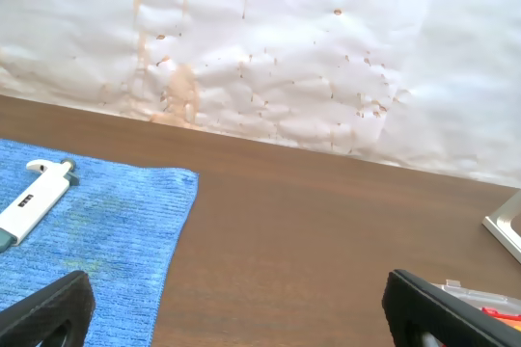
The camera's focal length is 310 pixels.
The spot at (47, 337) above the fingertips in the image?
No.
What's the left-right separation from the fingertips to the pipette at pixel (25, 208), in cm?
Left by 21.9 centimeters.
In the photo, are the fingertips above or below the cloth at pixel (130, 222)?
Below.
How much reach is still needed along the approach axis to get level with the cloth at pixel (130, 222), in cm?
21.3 centimeters.
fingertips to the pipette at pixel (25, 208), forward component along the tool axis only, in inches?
7.1 inches.
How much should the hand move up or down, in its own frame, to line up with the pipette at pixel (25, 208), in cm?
Down by 9.6 centimeters.
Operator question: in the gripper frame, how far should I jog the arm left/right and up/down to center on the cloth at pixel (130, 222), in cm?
Left by 12.7 centimeters, down by 13.1 centimeters.
